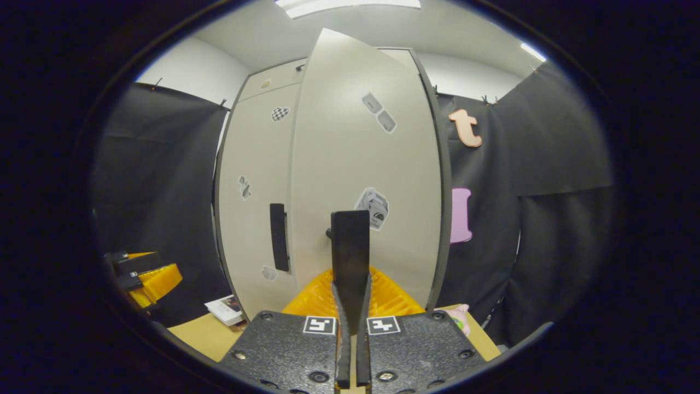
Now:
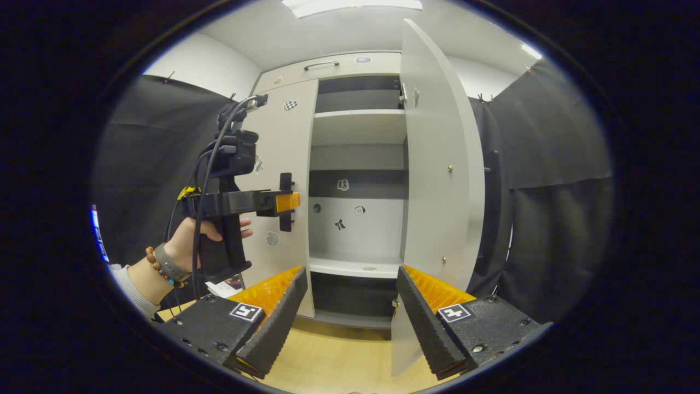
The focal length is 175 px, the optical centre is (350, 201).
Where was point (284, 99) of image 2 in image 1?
[273, 106]
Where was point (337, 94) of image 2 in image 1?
hidden
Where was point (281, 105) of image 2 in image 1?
[269, 114]
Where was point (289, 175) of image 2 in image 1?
[279, 206]
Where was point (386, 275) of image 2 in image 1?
hidden
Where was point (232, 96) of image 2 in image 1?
[222, 103]
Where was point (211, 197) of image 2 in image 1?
moved
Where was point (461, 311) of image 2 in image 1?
on the gripper
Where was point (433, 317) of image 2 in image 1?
on the gripper
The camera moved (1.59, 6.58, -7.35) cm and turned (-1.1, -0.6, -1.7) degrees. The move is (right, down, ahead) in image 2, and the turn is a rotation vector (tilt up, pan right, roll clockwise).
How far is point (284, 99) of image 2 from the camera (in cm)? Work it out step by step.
Same point in image 1: (273, 106)
Lens distortion: too large to triangulate
Estimated depth ≈ 41.2 cm
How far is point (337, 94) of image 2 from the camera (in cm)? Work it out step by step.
Same point in image 1: hidden, so can't triangulate
Estimated depth ≈ 49.4 cm
